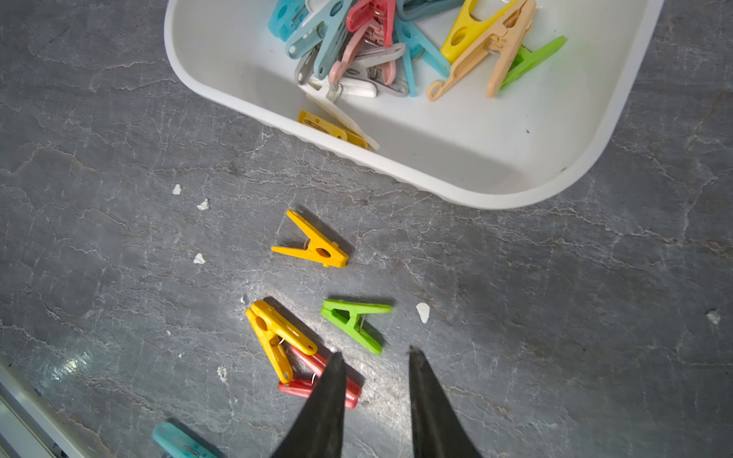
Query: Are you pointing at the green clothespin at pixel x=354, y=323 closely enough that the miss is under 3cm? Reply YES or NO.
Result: NO
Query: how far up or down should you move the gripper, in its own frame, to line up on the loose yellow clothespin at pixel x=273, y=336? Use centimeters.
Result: It's 6.0cm down in the gripper's frame.
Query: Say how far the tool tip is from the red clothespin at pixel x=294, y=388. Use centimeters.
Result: The gap is 11.0cm.
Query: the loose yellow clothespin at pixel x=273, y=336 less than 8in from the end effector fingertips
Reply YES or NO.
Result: YES
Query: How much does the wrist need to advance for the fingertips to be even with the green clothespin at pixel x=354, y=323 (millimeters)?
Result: The green clothespin at pixel x=354, y=323: 63mm.
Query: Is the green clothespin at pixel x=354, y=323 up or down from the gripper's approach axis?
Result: You'd move down.
